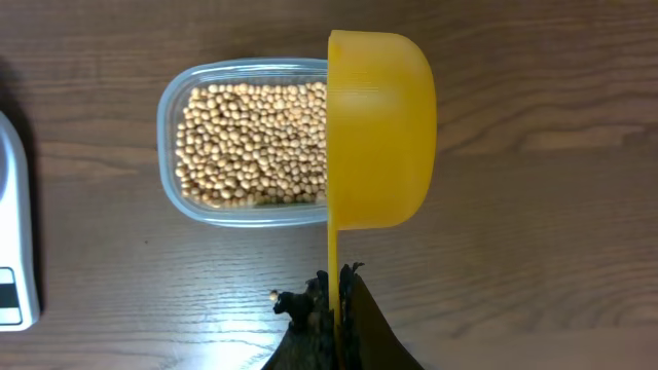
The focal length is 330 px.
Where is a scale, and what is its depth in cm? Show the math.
Pixel: (19, 301)
Opposite edges: (19, 140), (19, 330)
Span in the image = 330 − 140 = 190 px
Physical span ≈ 17.0 cm
Distance from the camera = focal length × physical span / span in the image = 330 × 17.0 / 190 = 29.5 cm
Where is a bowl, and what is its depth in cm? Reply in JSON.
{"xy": [254, 71], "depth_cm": 24.6}
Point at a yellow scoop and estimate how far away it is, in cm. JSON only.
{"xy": [380, 81], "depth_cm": 8.7}
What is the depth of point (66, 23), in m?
0.300
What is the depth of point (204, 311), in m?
0.317
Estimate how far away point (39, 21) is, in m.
0.299
